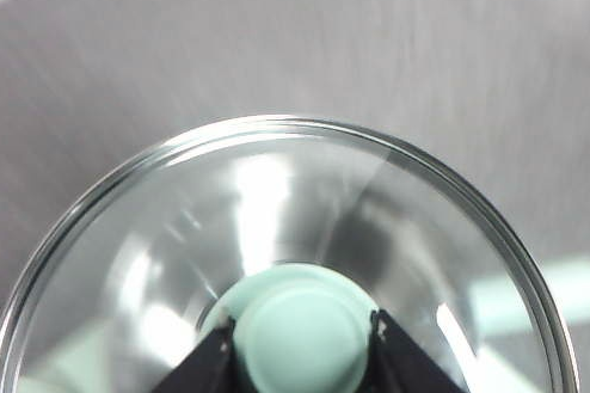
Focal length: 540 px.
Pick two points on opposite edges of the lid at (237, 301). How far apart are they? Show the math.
Actual span ~ 15.1 cm
Edges: (10, 301), (551, 301)
Span in the image = 551 - 10 = 541 px
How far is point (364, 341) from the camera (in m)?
0.11
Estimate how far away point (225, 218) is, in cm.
17.9
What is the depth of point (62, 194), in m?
0.39
